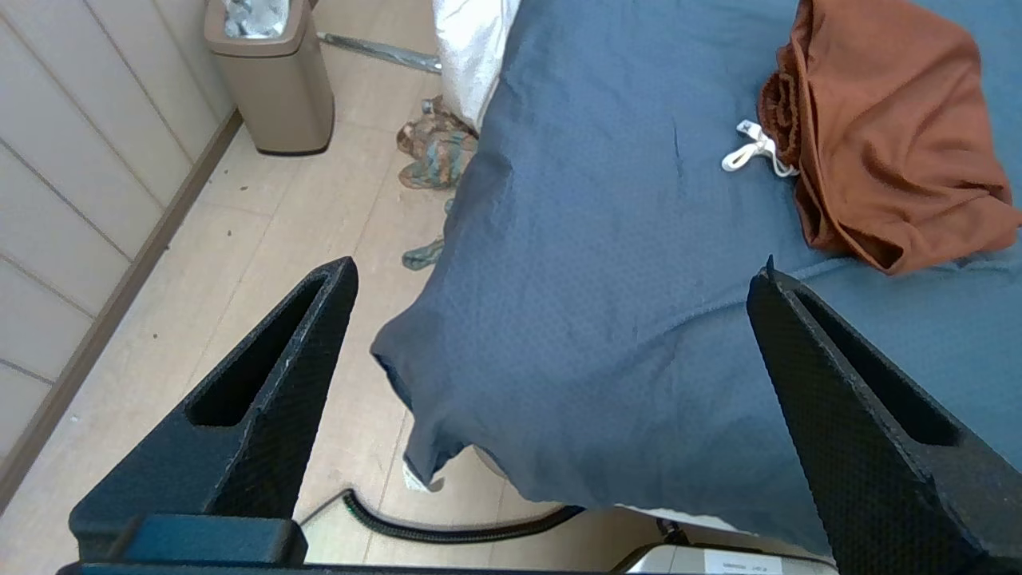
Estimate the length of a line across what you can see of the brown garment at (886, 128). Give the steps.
Real span ≈ 19.3 cm
Edge pixels: (780, 157), (985, 102)
Span in the image = √((985 − 780)² + (157 − 102)²) = 212 px
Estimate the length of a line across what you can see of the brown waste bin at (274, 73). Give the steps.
Real span ≈ 18.4 cm
Edge pixels: (228, 85), (323, 61)
Span in the image = √((323 − 228)² + (85 − 61)²) = 98 px
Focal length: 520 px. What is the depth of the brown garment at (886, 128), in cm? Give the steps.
Distance = focal length × real span / span in the image = 520 × 19.3 / 212 = 47.3 cm
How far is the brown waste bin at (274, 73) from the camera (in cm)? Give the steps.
Distance = focal length × real span / span in the image = 520 × 18.4 / 98 = 97.6 cm
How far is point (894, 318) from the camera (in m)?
0.41
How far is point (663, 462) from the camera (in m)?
0.40
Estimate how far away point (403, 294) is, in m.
1.03
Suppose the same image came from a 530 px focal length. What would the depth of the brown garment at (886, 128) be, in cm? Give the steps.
Distance = focal length × real span / span in the image = 530 × 19.3 / 212 = 48.2 cm
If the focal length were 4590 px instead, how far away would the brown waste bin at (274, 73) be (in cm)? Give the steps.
Distance = focal length × real span / span in the image = 4590 × 18.4 / 98 = 861.8 cm
